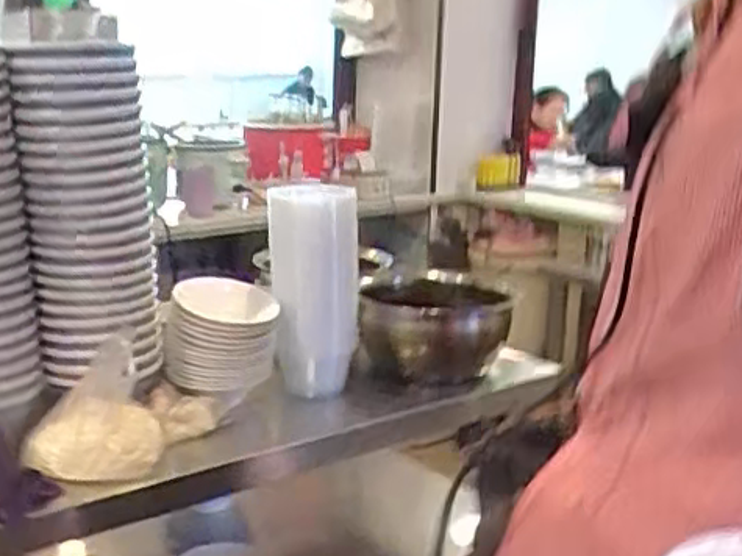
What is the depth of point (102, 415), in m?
1.185
